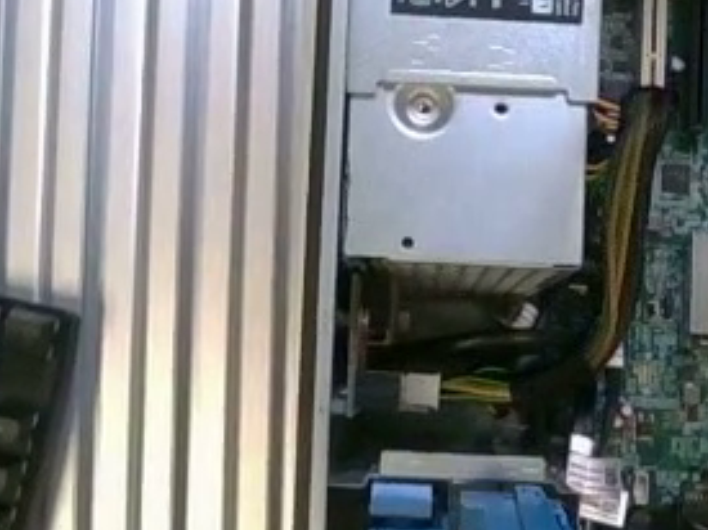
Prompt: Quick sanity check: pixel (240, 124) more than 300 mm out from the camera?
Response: yep

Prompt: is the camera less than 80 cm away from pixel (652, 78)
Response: yep

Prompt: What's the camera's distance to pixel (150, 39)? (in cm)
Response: 44 cm

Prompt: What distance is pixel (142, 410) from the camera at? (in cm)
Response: 43 cm

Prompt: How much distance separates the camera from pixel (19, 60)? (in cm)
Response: 45 cm

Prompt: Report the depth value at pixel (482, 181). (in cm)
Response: 26 cm

